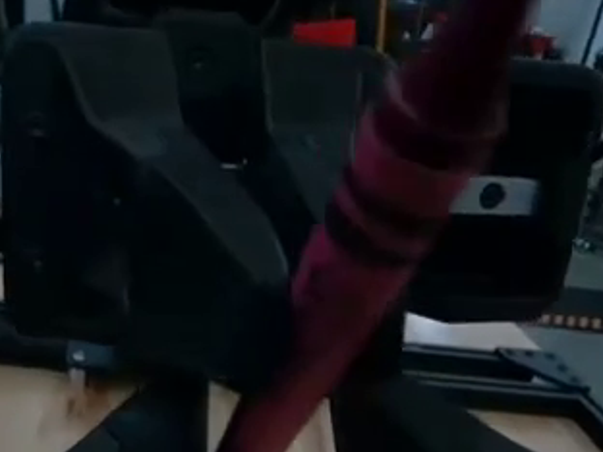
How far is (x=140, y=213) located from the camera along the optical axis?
0.292 ft

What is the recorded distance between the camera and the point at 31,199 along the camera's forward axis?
11.1cm

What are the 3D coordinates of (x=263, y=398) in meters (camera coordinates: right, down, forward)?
(-0.005, 0.022, 0.079)

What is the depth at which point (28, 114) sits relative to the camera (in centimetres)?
10.8

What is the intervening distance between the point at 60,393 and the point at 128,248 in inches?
15.55

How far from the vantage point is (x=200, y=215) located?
0.077 m

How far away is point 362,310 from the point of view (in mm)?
68

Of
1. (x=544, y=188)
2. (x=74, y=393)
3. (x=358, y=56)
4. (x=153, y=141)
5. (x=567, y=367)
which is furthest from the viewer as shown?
(x=567, y=367)

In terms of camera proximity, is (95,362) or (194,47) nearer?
(194,47)

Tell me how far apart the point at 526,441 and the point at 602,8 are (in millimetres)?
5088

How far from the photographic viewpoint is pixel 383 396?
3.35 inches

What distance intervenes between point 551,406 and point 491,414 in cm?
5.6

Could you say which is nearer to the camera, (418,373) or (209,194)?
(209,194)

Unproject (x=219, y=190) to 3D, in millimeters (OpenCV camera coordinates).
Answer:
(-11, -4, 80)

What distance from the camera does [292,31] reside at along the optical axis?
6.44 inches

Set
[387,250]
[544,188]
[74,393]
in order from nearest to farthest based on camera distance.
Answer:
[387,250] < [544,188] < [74,393]

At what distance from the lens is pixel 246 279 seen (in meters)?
0.069

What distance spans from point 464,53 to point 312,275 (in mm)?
26

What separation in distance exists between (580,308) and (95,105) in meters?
3.375

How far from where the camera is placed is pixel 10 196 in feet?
0.364

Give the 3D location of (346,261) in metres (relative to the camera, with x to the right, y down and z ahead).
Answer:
(0.004, 0.004, 0.065)
